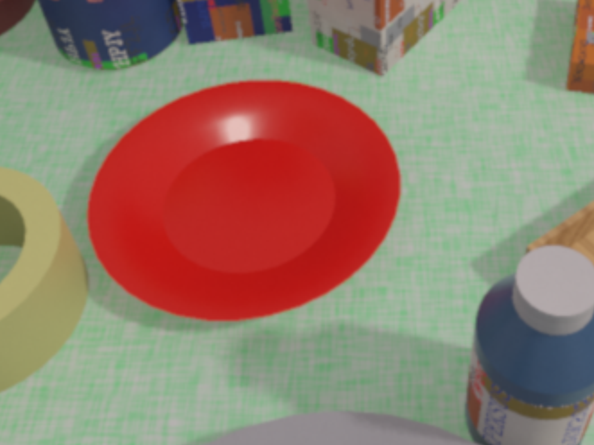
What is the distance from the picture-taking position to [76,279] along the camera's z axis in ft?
1.395

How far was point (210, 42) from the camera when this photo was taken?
558mm

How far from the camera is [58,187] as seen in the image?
1.608ft

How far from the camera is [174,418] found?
39.4 centimetres

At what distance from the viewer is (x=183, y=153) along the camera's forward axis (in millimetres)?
488

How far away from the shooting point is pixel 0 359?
0.396 meters

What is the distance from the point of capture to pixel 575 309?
28.0 centimetres

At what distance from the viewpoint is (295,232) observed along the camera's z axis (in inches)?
17.62

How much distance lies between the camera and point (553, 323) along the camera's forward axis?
11.17 inches
